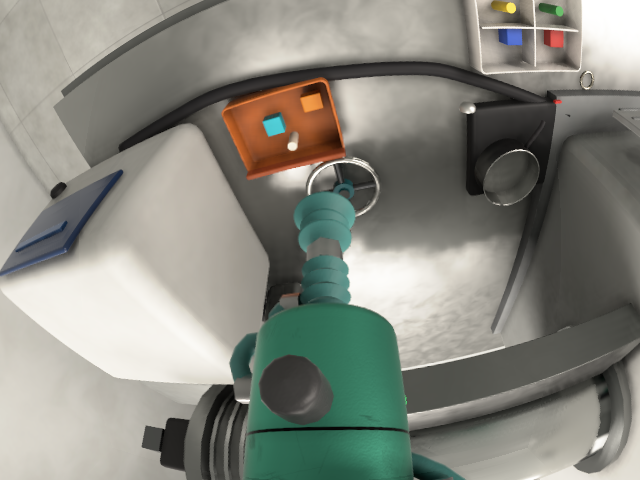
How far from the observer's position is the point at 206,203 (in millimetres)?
430

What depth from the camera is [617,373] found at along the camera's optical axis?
0.30 metres

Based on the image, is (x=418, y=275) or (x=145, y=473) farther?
(x=145, y=473)

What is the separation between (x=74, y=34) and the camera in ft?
2.89

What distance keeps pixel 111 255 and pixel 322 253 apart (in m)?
0.25

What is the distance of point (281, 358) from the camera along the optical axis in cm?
5.3

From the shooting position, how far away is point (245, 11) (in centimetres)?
33.3

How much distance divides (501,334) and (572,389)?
1.992 ft

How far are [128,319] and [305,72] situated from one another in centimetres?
40.0

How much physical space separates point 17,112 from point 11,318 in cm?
122.2

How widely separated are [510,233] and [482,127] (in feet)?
1.07

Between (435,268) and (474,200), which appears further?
(435,268)

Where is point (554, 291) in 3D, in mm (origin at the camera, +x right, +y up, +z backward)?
(529, -116, -546)

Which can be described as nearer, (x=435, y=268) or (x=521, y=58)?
(x=521, y=58)

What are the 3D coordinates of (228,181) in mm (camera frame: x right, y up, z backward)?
(-167, 107, -539)

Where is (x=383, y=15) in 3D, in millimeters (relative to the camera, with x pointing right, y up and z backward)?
(88, 310, -339)

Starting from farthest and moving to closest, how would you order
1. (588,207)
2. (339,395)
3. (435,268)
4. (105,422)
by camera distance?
1. (105,422)
2. (435,268)
3. (588,207)
4. (339,395)

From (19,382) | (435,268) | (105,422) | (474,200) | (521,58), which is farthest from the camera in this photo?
(105,422)

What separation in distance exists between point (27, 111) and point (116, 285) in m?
1.88

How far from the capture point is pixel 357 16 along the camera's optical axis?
1.123 feet

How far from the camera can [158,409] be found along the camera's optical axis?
2.14 metres

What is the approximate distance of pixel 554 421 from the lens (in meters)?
0.34

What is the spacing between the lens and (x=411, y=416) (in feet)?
1.08
